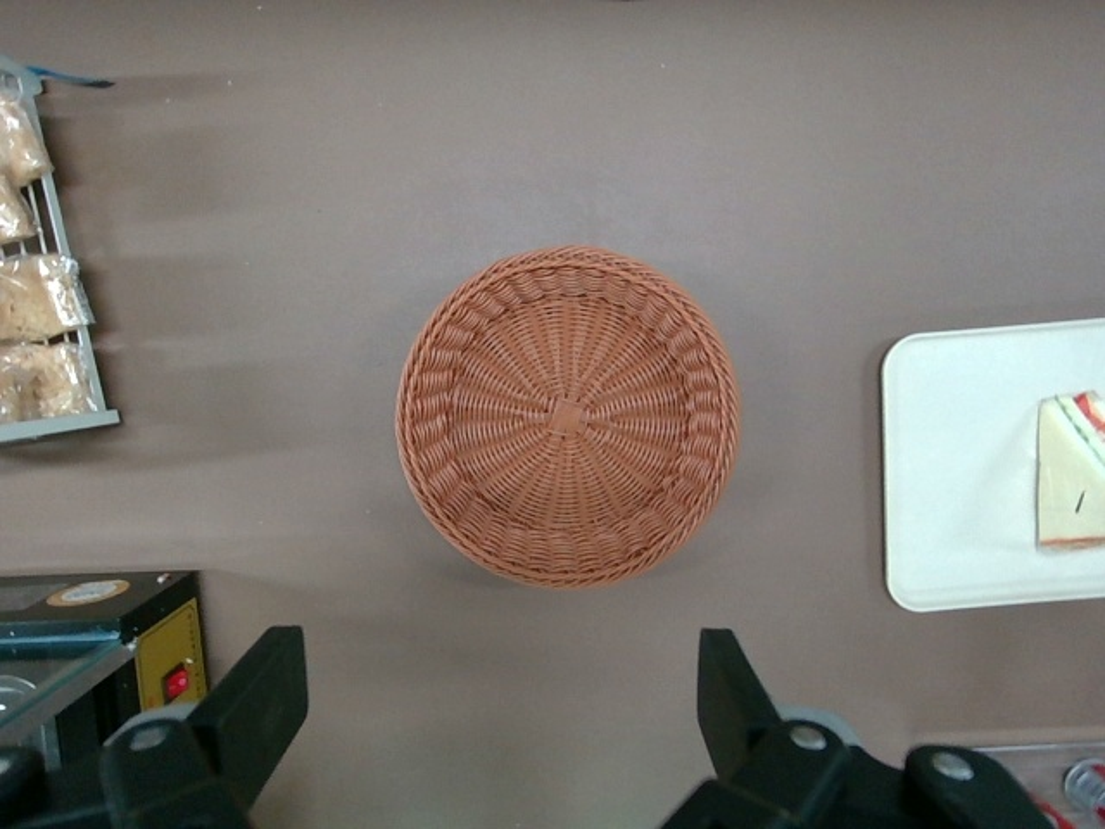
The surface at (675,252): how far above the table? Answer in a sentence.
The surface at (675,252) is 0.0 centimeters above the table.
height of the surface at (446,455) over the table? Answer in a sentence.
The surface at (446,455) is 2.3 centimeters above the table.
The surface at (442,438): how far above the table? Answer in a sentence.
The surface at (442,438) is 2.3 centimeters above the table.
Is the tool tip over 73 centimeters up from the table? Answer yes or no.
no
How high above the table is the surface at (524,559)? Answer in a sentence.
The surface at (524,559) is 4.2 centimeters above the table.
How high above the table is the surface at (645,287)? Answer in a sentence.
Measured up from the table, the surface at (645,287) is at 5.3 centimeters.
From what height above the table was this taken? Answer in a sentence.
The lens's height over the table is 62.3 centimeters.
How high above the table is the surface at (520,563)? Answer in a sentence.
The surface at (520,563) is 4.7 centimeters above the table.
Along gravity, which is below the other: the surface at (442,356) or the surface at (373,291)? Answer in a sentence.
Of the surface at (442,356) and the surface at (373,291), the surface at (373,291) is lower.
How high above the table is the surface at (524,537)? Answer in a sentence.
Relative to the table, the height of the surface at (524,537) is 2.4 centimeters.
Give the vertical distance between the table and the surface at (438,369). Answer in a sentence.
Measured up from the table, the surface at (438,369) is at 3.4 centimeters.
